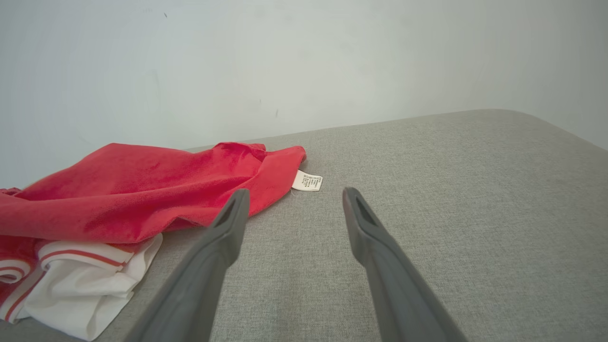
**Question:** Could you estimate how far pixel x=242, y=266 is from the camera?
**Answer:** Estimated at 19 cm.

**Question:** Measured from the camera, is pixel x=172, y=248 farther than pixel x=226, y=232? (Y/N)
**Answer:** Y.

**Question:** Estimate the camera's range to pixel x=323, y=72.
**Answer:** Estimated at 52 cm.

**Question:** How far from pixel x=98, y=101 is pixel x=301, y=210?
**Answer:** Straight line: 70 cm.

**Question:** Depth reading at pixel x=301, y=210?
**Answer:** About 24 cm.

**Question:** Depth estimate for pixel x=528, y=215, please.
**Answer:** Maybe 19 cm.

